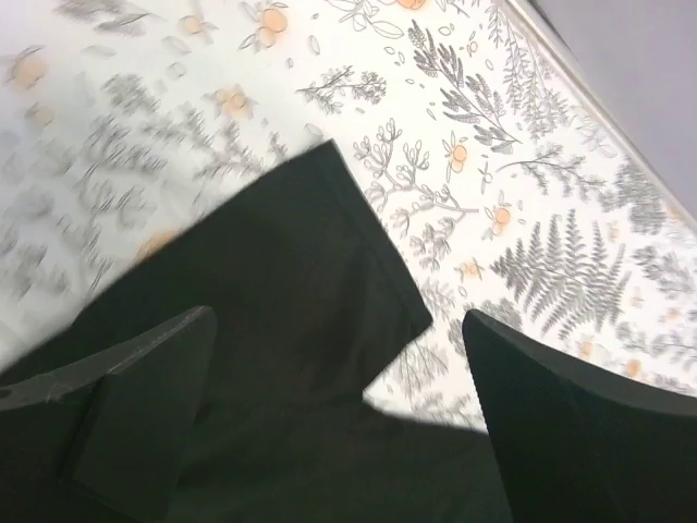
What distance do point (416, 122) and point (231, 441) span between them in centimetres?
22.1

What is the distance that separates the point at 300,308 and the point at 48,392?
0.179m

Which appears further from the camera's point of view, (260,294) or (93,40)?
(260,294)

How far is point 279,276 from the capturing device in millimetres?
243

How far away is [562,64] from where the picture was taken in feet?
0.991

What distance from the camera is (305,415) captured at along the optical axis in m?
0.264

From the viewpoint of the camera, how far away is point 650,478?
6.0 centimetres

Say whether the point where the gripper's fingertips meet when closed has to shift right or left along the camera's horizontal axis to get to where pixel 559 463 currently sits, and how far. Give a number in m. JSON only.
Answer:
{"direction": "right", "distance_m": 0.045}

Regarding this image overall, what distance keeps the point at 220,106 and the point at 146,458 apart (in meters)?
0.174

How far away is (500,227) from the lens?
30.2 cm

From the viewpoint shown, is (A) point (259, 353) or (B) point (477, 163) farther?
(B) point (477, 163)

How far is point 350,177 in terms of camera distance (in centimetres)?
25.0

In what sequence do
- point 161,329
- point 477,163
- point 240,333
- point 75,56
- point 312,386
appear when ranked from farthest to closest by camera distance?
1. point 477,163
2. point 312,386
3. point 240,333
4. point 75,56
5. point 161,329

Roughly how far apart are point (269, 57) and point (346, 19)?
2.00 inches

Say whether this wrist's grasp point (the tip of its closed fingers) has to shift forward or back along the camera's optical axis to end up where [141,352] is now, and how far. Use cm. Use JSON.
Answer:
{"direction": "back", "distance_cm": 5.0}

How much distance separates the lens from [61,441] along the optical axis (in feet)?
0.227

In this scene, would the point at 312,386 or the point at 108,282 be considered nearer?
the point at 108,282

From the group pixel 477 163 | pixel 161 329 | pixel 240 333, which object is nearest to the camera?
pixel 161 329

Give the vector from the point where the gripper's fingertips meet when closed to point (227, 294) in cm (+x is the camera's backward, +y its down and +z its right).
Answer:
(-8.4, -0.2, -6.0)

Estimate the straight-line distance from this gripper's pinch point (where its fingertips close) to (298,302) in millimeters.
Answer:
103

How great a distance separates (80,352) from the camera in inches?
8.17

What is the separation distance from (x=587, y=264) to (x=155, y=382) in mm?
347

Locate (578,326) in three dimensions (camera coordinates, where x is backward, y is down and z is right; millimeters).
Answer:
(-353, 51, 199)

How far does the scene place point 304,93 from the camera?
0.765ft

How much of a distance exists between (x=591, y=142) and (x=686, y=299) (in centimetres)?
21.0

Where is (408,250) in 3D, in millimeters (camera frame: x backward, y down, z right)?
(-276, -10, 44)

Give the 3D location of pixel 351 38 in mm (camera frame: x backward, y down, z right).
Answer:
(-238, -127, 6)
